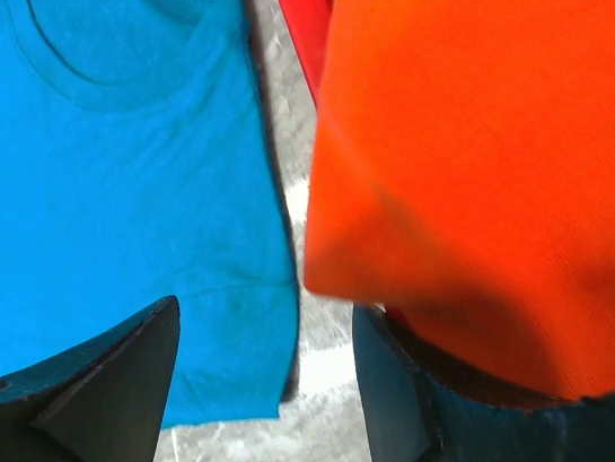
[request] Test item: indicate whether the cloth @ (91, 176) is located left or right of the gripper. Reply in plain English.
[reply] From what I can see, left.
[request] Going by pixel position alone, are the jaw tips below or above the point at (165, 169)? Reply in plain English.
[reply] The jaw tips appear below the point at (165, 169) in the image.
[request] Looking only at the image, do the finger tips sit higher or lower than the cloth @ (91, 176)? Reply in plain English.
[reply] In the image, the finger tips appear lower than the cloth @ (91, 176).
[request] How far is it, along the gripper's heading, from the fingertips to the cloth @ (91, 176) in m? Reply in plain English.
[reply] 0.124 meters ahead.
